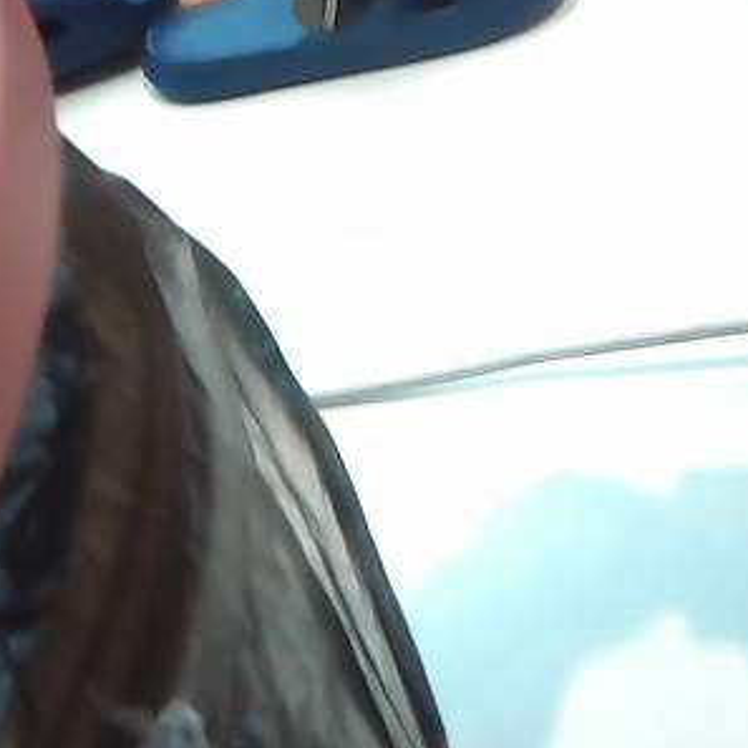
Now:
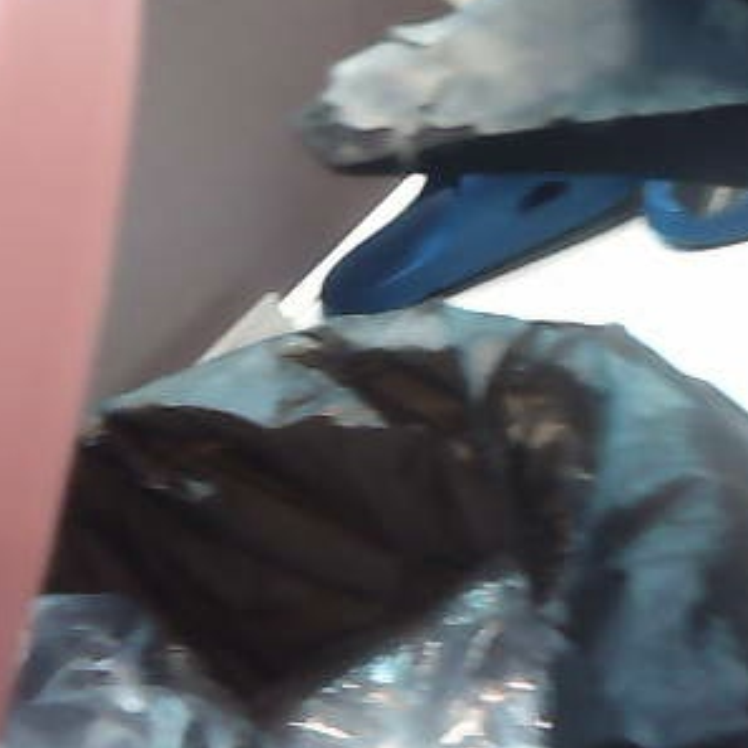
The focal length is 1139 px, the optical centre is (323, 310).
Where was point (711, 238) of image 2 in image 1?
[206, 89]
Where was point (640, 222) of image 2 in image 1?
[138, 75]
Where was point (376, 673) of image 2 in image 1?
out of view
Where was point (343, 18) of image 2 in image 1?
out of view
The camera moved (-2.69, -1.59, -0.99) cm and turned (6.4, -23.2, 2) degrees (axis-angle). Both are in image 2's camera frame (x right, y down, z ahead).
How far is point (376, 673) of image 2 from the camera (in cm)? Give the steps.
Match in image 1: out of view, so can't triangulate
Depth by eye: about 24.2 cm
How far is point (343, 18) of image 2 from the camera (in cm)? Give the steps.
Match in image 1: out of view, so can't triangulate
Depth by eye: about 88.7 cm
